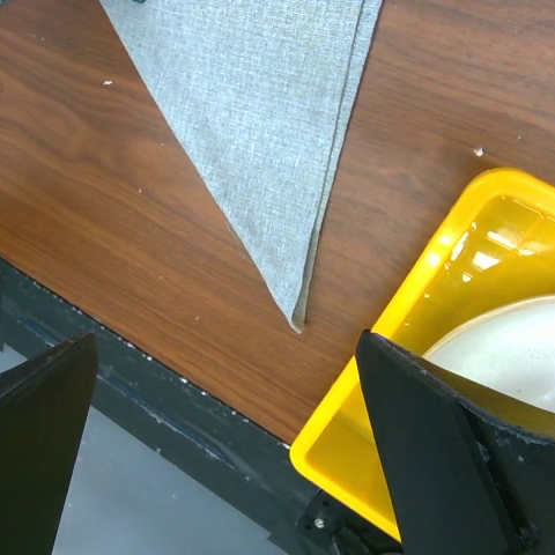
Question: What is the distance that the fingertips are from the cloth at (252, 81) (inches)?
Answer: 8.9 inches

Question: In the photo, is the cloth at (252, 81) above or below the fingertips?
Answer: above

